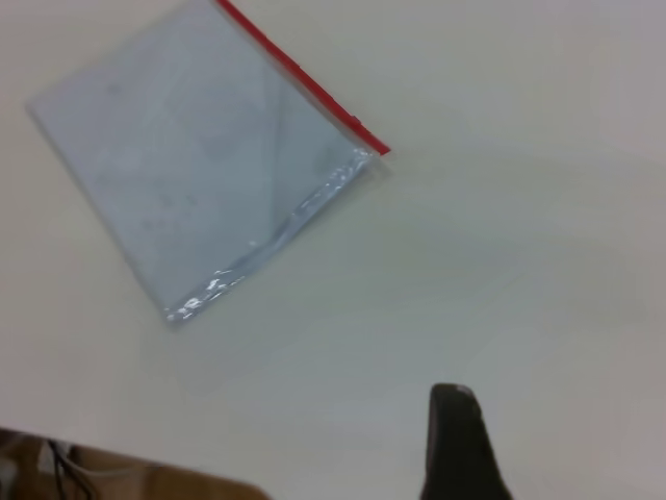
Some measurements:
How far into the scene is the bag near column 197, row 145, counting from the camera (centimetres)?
58.9 cm.
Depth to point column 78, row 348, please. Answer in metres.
0.523 m.
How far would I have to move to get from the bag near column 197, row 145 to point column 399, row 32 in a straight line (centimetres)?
22.1 cm.
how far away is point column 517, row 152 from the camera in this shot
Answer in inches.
21.2 in.
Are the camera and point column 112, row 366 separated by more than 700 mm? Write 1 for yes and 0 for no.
0
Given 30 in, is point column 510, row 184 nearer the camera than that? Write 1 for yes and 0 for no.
1
